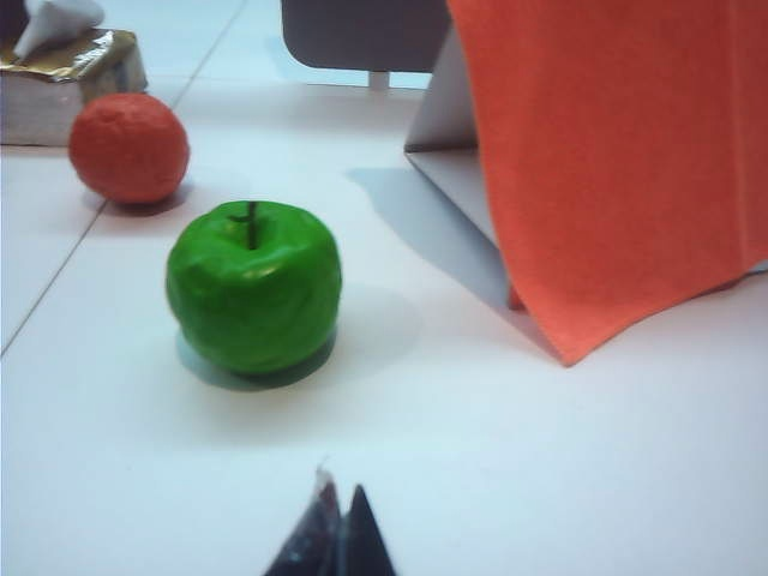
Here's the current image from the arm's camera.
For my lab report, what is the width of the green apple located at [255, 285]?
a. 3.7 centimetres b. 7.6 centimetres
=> b.
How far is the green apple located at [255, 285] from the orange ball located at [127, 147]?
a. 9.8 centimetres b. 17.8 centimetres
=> b.
